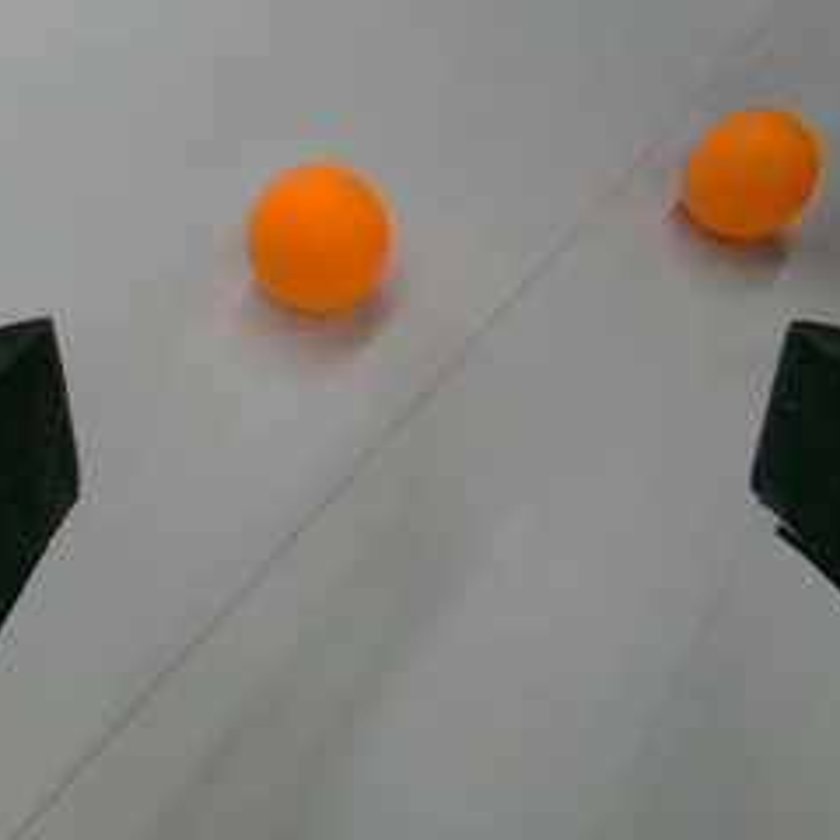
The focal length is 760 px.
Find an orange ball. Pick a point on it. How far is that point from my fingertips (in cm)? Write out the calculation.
Where the fingertips would meet: pixel (400, 387), depth ≈ 10.8 cm
Orange ball: pixel (320, 218), depth ≈ 19.5 cm
Forward = object depth − fingertip depth = 19.5 − 10.8 = 8.7 cm
Right of the fingertips ≈ -1.7 cm
Down from the fingertips ≈ -4.7 cm
Distance = √(forward² + right² + down²) = √(8.7² + (-1.7)² + (-4.7)²) = 10.0 cm
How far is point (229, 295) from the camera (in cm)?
22.5
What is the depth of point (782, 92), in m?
0.310
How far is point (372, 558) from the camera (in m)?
0.186
